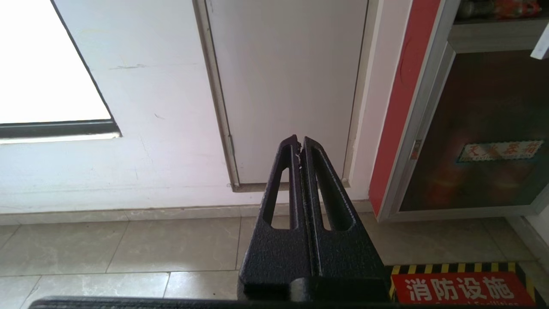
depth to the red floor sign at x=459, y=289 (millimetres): 1133
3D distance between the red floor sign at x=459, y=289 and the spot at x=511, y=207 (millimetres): 417
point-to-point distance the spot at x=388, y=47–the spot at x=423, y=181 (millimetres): 521
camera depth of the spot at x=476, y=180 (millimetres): 1080
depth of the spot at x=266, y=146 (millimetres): 1236
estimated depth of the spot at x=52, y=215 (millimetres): 1495
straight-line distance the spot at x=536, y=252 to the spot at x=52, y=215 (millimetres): 2380
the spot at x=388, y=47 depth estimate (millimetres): 923
